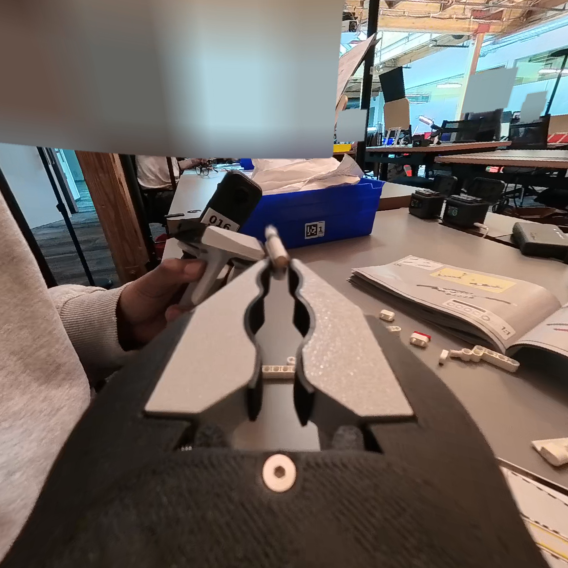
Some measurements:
Input: How much distance separates the camera from point <522, 496>? (Unit: inches)
Output: 5.9 inches
Input: Say whether point <517, 40> sits closer to the lens than point <421, 340> does.
Output: no
Input: Distance of point <545, 147> relative to point <522, 496>? (Unit: inches)
Output: 167.7 inches
Input: What is the Euclidean distance between point <469, 325> and point <18, 187>? (Unit: inches)
Output: 190.6 inches
Input: What is the distance between the camera and point <18, 187>? (Unit: inches)
Output: 132.4 inches
